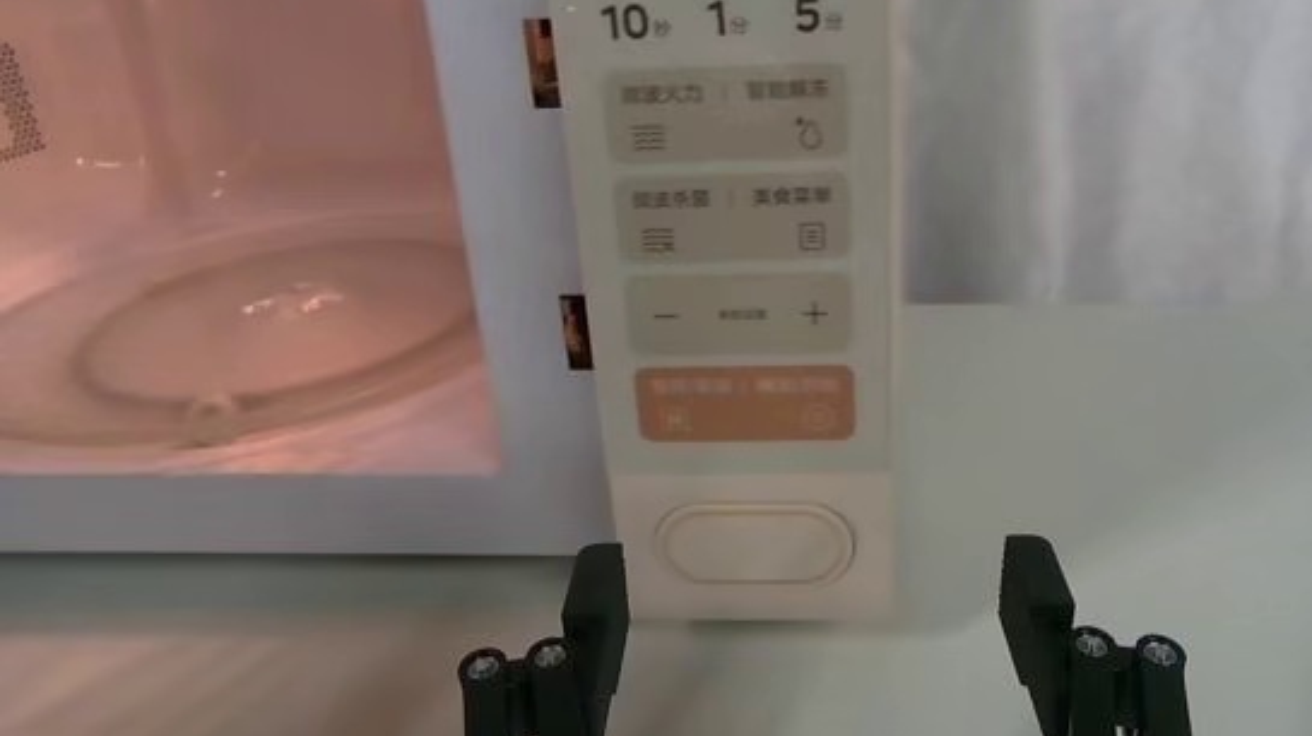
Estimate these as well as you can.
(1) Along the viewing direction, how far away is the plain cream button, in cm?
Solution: 27.3
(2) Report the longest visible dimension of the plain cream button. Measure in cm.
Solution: 5.6
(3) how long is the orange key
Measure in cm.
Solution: 5.9
